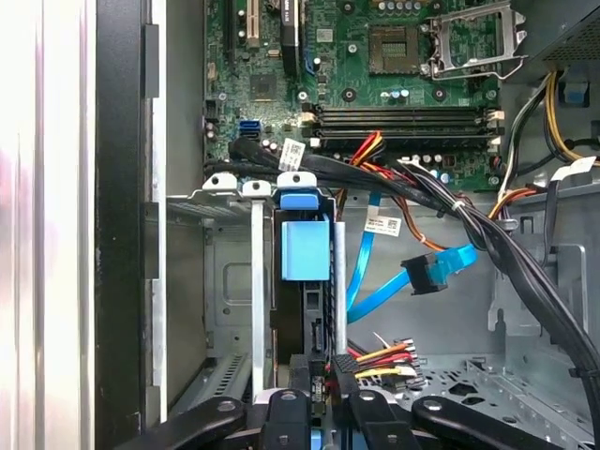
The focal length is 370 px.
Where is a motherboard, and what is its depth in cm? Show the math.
Pixel: (322, 74)
Opposite edges: (206, 95), (498, 95)
Size in pixels = 498 − 206 = 292 px
True size ≈ 24.1 cm
Distance = focal length × true size / size in pixels = 370 × 24.1 / 292 = 30.5 cm
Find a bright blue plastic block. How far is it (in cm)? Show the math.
Pixel: (305, 239)
Opposite edges: (305, 221), (305, 280)
Size in pixels = 280 − 221 = 59 px
True size ≈ 2.6 cm
Distance = focal length × true size / size in pixels = 370 × 2.6 / 59 = 16.3 cm
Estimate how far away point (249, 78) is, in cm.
30.7
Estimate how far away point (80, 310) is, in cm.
32.2
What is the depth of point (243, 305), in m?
0.316
